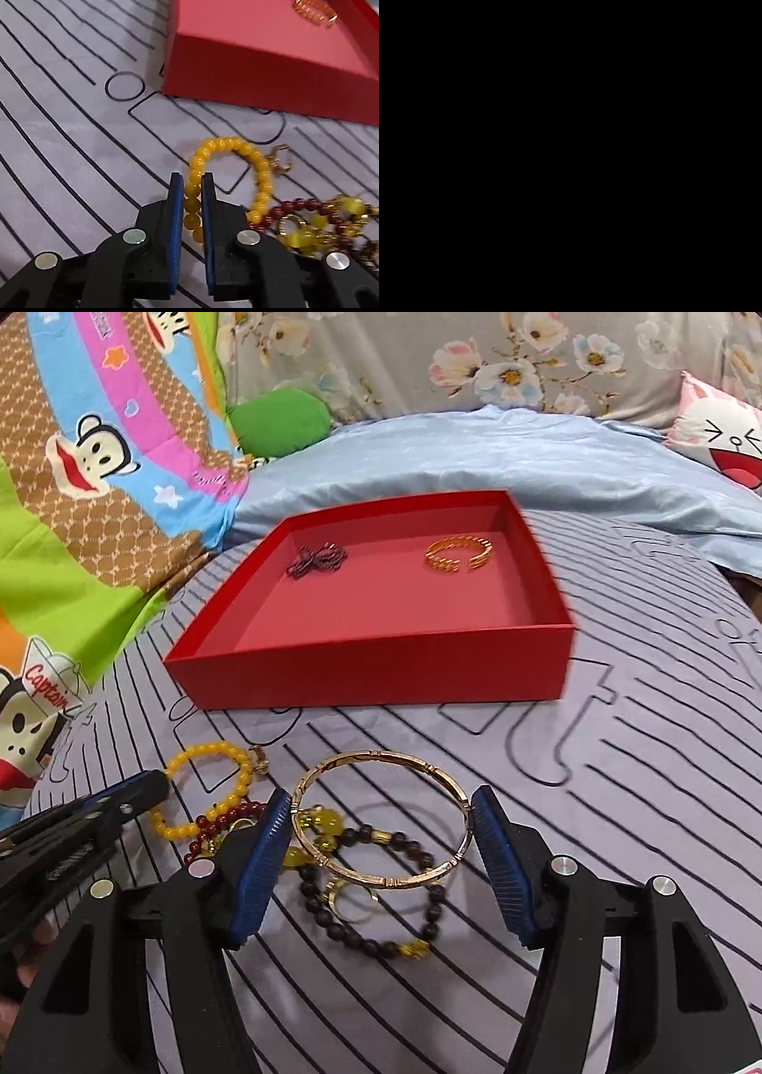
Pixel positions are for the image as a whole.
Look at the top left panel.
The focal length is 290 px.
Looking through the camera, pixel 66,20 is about 19.5 centimeters away.
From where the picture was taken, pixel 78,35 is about 19.0 centimeters away.
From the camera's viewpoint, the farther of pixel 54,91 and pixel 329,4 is pixel 329,4.
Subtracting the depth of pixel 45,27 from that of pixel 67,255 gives -6.6 centimeters.
